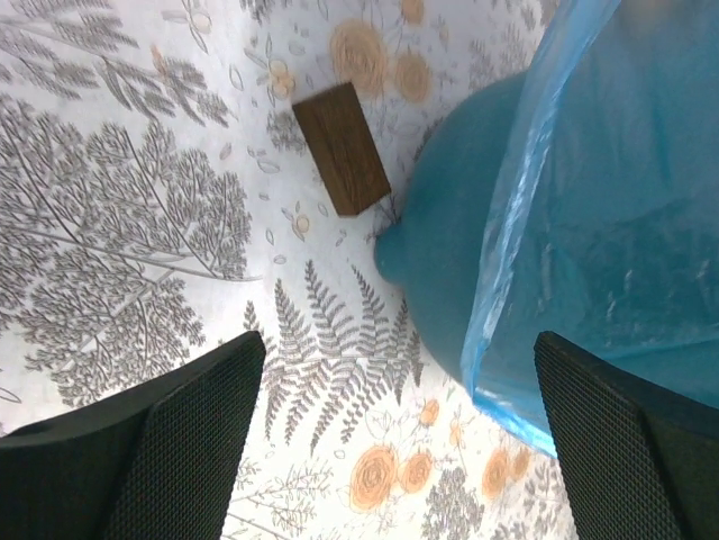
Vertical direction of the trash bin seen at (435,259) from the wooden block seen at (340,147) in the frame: down
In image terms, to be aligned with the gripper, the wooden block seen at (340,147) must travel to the right.
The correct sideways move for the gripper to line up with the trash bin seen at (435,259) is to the right.
